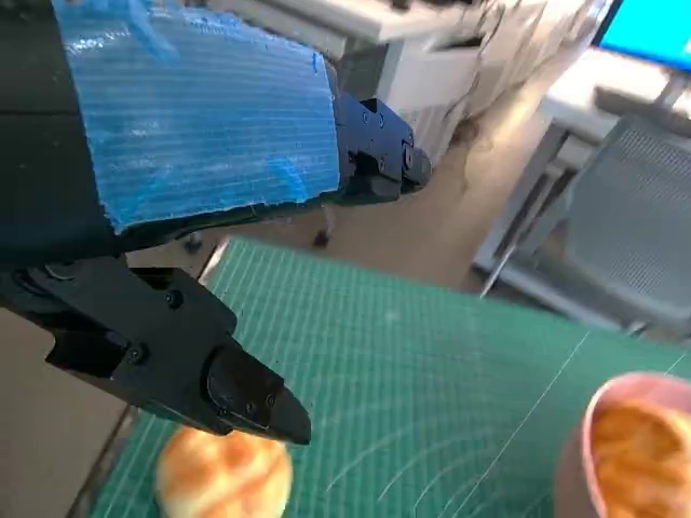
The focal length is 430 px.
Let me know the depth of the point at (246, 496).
It's 9.0 in away.
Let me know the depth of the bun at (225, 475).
It's 9.0 in away.
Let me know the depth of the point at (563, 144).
It's 39.3 in away.
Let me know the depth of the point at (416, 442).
It's 12.6 in away.
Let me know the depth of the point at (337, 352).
It's 14.5 in away.
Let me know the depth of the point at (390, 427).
It's 12.8 in away.
